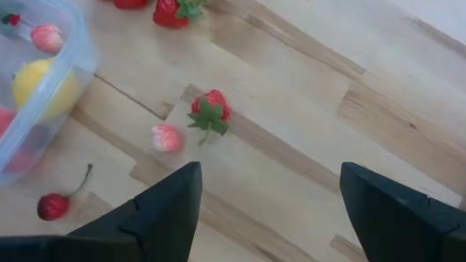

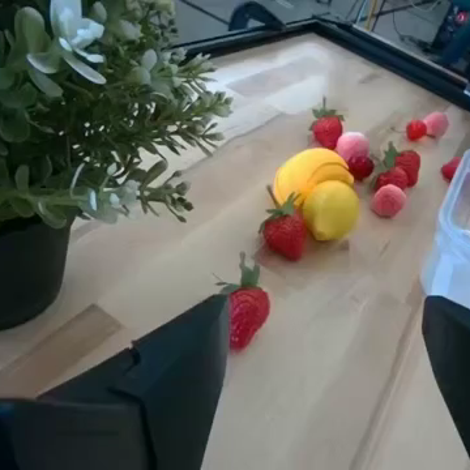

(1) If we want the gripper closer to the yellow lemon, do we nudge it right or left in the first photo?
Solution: left
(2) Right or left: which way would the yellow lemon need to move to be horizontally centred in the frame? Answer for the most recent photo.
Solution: left
